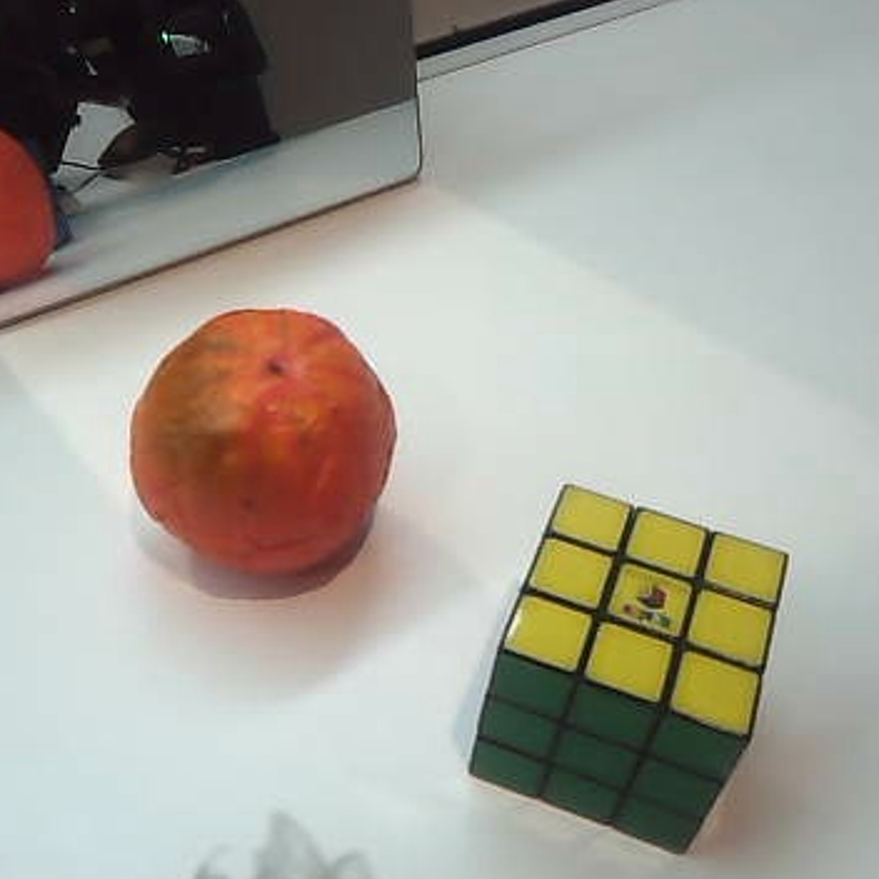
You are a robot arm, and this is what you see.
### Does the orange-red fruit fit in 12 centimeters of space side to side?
Yep.

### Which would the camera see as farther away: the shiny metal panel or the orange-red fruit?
The shiny metal panel.

